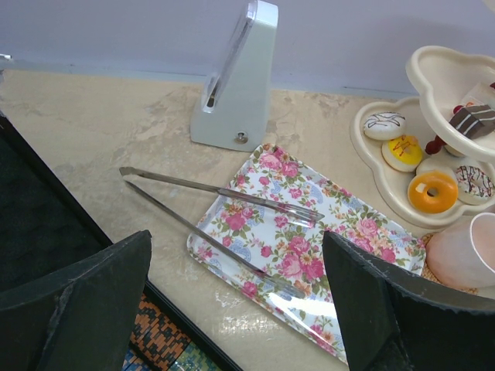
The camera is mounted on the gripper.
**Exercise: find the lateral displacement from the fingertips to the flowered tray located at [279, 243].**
0.05 metres right, roughly.

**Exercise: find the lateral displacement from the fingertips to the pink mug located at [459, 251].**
0.28 metres right, roughly.

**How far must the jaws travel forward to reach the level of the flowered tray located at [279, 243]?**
0.14 metres more.

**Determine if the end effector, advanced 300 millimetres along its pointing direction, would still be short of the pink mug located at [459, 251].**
No.

